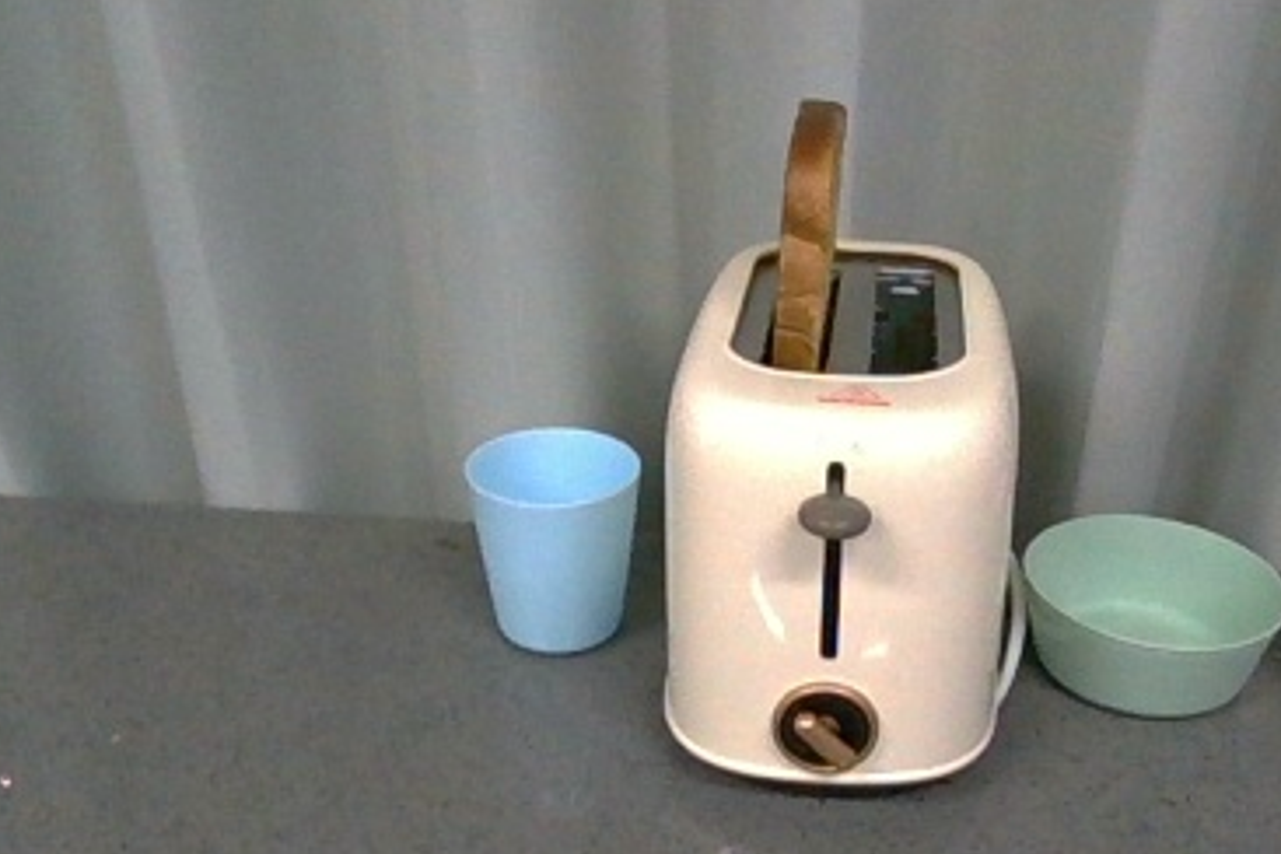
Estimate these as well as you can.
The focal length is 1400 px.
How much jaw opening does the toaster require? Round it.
Maybe 12 cm.
